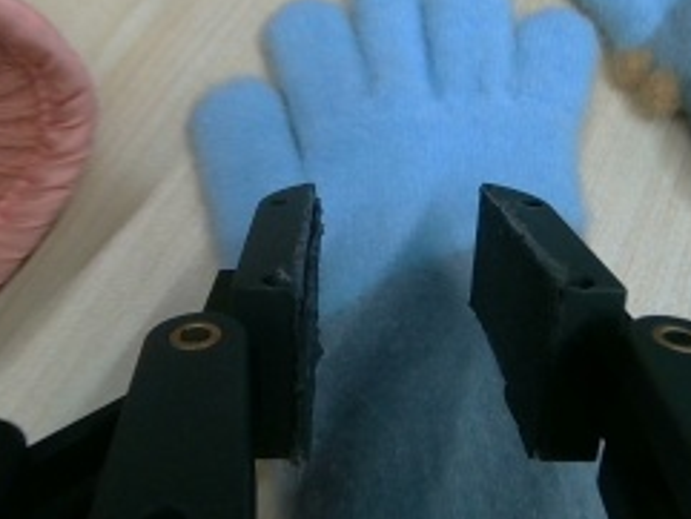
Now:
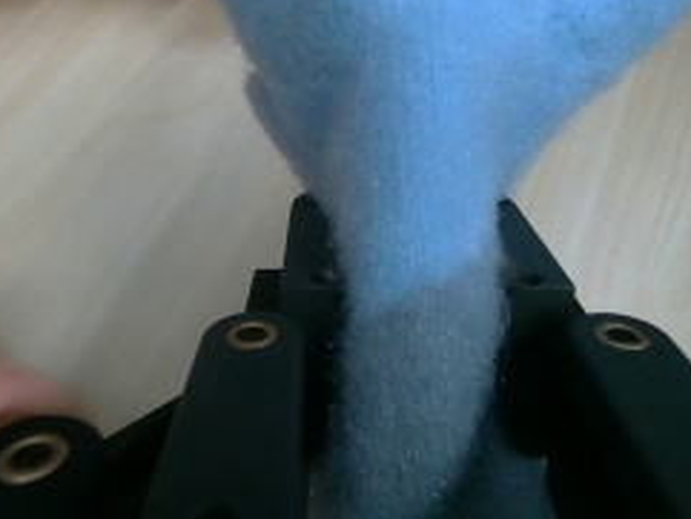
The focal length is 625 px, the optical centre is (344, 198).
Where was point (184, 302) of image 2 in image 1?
[224, 36]
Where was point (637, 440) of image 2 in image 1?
on the gripper
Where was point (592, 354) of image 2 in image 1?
on the gripper
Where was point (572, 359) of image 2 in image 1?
on the gripper
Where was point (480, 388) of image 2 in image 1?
moved
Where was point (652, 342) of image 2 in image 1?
on the gripper
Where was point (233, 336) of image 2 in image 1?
on the gripper
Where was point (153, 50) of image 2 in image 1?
out of view
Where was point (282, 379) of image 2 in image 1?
on the gripper
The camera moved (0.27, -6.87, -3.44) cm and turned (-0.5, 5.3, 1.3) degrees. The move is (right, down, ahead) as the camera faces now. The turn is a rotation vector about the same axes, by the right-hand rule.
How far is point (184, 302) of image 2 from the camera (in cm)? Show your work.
Match in image 1: (224, 36)
Lens distortion: small
Corrected for the turn = (224, 36) rotated by (0.5, -5.3, -1.3) degrees = (159, 30)
Parallax in y = 30 - 302 = -272 px
Pixels from centre = 30 - 198 = -168 px
Depth = (focal length × move down - pixels from centre × move ahead) / parallax = (625 × (-6.87) - (-168) × (-3.44)) / (-272) = (-4293.75 - 577.92) / (-272) = -4871.67 / (-272) = 17.9 cm
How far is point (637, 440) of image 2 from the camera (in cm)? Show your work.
Match in image 1: it moves with the camera, so can't triangulate
Depth by eye ≈ 5.5 cm
